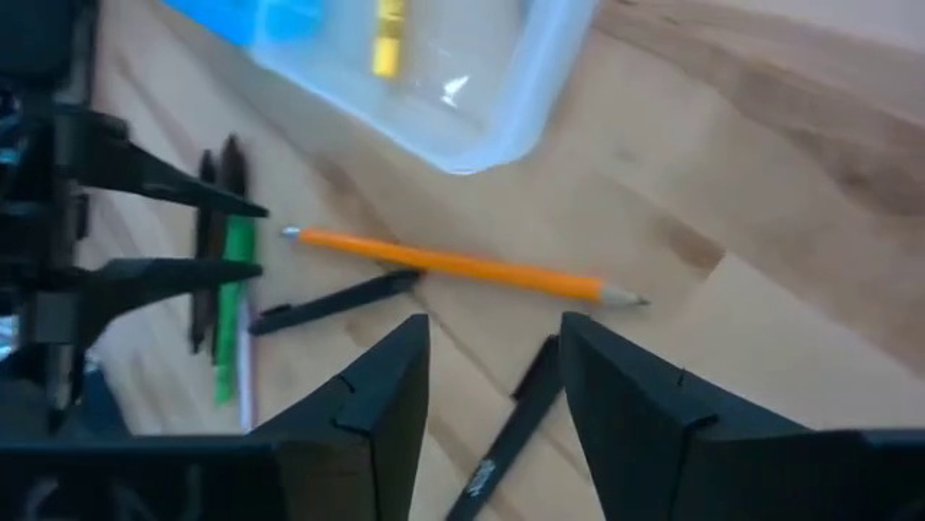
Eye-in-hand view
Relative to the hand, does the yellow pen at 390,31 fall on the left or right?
left
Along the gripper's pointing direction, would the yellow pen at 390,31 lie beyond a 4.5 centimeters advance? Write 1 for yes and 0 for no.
1
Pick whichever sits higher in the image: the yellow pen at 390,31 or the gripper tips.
the yellow pen at 390,31
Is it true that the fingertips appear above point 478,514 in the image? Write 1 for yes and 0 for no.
1
